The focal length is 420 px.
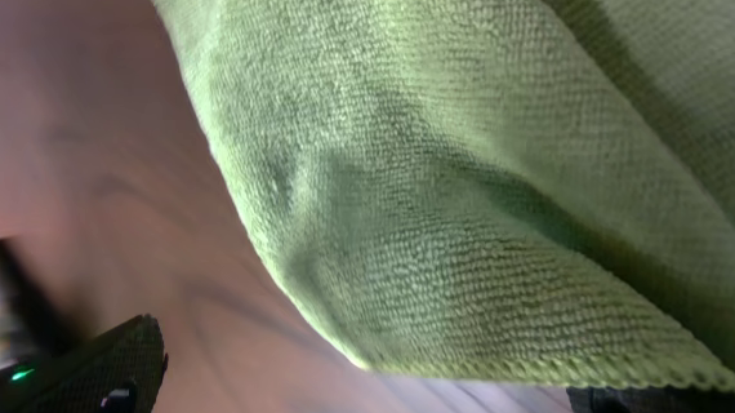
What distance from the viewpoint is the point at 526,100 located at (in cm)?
9.4

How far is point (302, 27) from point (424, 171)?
0.201 ft

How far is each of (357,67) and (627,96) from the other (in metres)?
0.07

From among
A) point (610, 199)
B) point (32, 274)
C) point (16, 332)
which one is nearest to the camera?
point (610, 199)

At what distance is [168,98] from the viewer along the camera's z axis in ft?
0.63

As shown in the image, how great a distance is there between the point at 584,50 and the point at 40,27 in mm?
343

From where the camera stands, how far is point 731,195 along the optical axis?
80 millimetres

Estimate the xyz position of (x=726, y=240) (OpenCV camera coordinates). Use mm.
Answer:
(68, 6, 81)

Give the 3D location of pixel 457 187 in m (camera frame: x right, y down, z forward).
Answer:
(0.023, -0.005, 0.110)

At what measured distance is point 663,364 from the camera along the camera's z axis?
0.234 feet

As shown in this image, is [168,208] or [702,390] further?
[168,208]

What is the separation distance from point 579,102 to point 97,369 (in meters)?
0.11

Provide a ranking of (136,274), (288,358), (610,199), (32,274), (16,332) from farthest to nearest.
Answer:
(32,274) > (16,332) > (136,274) > (288,358) > (610,199)

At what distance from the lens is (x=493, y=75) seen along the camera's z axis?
97mm

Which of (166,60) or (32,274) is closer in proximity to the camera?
(166,60)

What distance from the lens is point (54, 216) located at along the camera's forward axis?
331mm

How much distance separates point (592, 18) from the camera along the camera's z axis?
0.09 metres

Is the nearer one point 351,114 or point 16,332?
point 351,114

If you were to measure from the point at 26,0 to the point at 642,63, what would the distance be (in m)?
0.38

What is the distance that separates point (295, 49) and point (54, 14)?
0.759 ft

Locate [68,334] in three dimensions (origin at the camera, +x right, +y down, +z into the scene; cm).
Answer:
(-26.1, 11.2, 35.9)

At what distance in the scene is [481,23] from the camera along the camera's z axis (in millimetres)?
96

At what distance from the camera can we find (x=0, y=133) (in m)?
0.39
